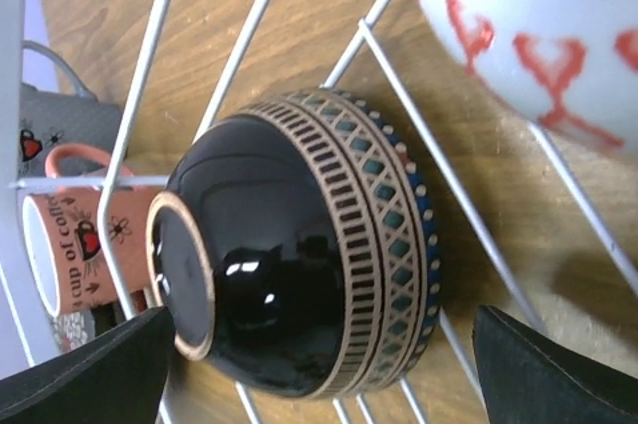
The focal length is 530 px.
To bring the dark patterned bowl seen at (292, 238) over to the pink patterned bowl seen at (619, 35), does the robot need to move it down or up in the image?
up
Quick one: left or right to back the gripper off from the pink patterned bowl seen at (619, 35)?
left
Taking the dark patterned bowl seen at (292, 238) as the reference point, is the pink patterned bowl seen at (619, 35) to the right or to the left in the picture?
right
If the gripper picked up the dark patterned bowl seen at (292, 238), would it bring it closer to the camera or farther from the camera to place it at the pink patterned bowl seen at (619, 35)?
closer
